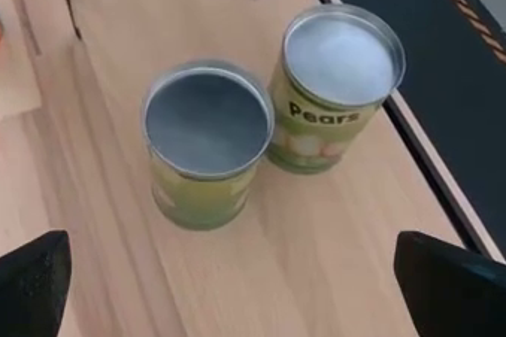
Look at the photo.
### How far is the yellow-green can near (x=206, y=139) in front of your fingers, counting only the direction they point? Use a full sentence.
Ignoring sideways offset, the yellow-green can near (x=206, y=139) is ahead of the fingertips along the tool axis by 14.2 centimeters.

